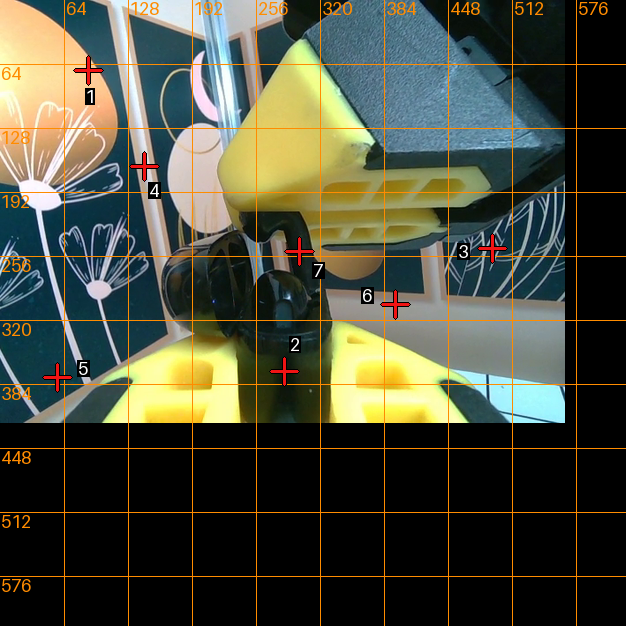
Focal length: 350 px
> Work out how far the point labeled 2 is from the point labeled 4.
65.6 cm
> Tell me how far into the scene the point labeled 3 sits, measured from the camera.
63.3 cm
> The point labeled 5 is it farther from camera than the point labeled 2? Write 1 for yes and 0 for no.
1
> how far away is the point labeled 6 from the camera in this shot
74.0 cm
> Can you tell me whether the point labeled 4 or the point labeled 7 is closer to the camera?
the point labeled 7
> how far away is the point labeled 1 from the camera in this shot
57.1 cm
